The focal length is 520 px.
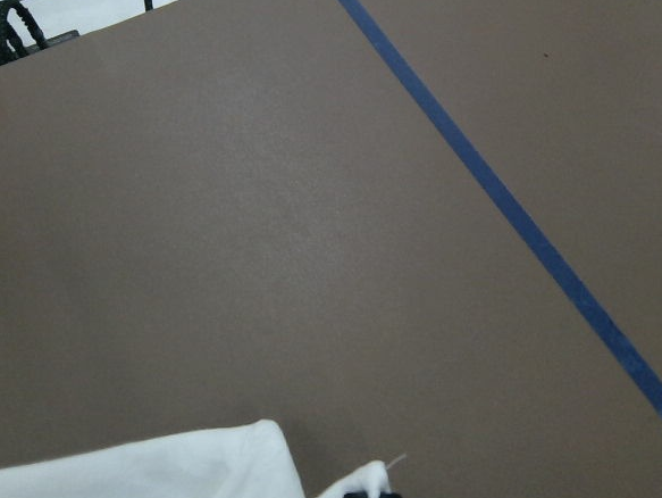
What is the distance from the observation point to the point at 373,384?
21.6cm

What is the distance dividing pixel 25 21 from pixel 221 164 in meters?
0.205

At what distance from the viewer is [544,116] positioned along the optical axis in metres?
0.275

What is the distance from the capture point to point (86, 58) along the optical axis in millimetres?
285

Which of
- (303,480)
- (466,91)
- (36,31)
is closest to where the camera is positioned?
(303,480)

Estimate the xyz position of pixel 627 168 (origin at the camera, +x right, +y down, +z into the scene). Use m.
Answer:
(0.148, -0.040, 0.263)

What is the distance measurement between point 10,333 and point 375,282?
6.19 inches

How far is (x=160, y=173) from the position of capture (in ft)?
0.840

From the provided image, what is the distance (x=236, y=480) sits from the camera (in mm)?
195

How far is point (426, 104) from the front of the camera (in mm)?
278

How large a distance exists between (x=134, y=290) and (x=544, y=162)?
0.206 m

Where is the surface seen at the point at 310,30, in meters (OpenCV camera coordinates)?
(-0.012, -0.125, 0.298)

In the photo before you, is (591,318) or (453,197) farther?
(453,197)

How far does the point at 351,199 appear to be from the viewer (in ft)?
0.829

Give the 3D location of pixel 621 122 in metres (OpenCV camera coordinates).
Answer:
(0.152, -0.066, 0.275)

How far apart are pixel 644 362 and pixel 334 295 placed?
13.4cm

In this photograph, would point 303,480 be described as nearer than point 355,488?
No

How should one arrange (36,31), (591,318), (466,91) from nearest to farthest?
(591,318), (466,91), (36,31)

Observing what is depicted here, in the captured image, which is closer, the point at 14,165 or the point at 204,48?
the point at 14,165

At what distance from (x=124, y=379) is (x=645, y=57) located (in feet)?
1.040

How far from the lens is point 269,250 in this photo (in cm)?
24.0

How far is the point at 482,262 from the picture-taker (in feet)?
0.788

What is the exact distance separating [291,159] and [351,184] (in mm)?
33
